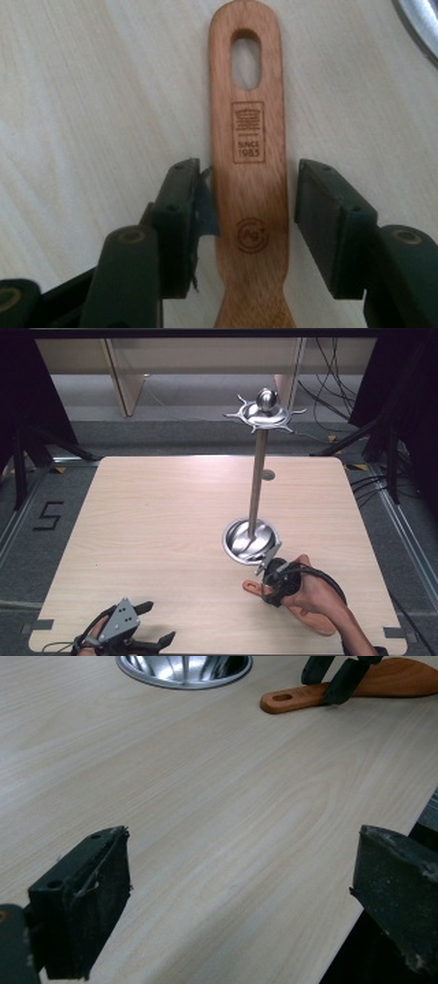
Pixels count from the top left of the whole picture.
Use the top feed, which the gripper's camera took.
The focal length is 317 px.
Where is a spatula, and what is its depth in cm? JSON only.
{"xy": [248, 156], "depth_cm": 10.4}
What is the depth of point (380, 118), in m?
0.113
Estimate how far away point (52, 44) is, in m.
0.113
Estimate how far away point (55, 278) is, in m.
0.115
